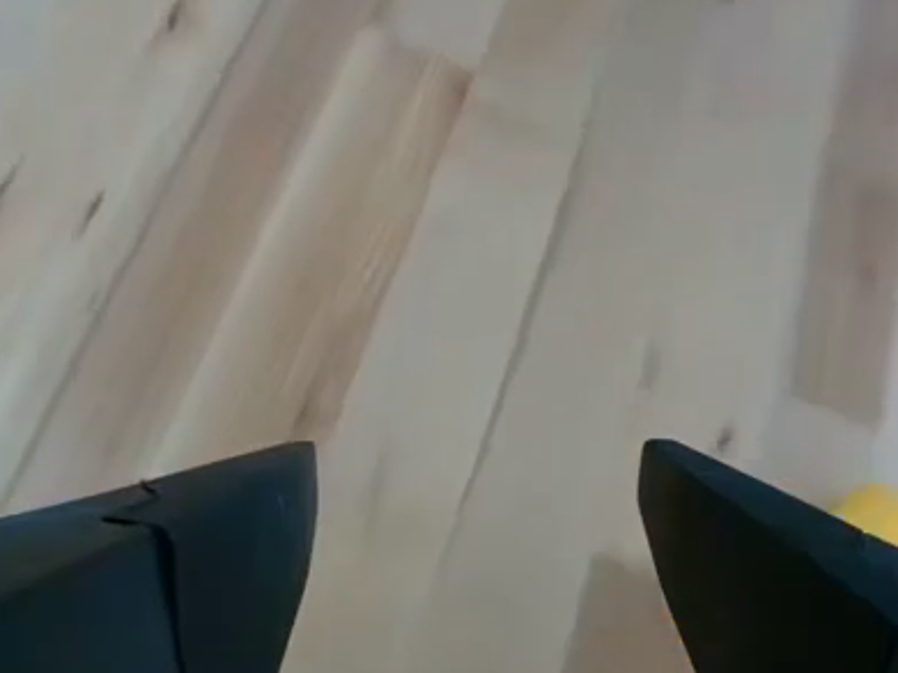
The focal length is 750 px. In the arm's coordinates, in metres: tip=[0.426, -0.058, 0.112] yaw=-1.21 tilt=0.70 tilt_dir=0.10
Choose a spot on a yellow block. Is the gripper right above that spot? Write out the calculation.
Yellow block: at (880, 511)
Where the gripper would land: (365, 539)
Gap right in the image ≈ 0.153 m
Gap up in the image ≈ 0.007 m
Image right, in the arm's axes = (cos(yaw), sin(yaw)) = (cos(-1.21), sin(-1.21)) = (0.353, -0.936)
Image up, in the arm's axes = (-sin(yaw), cos(yaw)) = (0.936, 0.353)
Move = gap right × image right + gap up × image up = 0.153 × (0.353, -0.936) + 0.007 × (0.936, 0.353) = (0.061, -0.141) m
Goal = tip + move = (0.426, -0.058) + (0.061, -0.141) = (0.487, -0.199) m
Distance to move = √(0.061² + (-0.141)²) = 0.154 m
Lined up (within 0.02 m)? 0.154 ≥ 0.02, so no
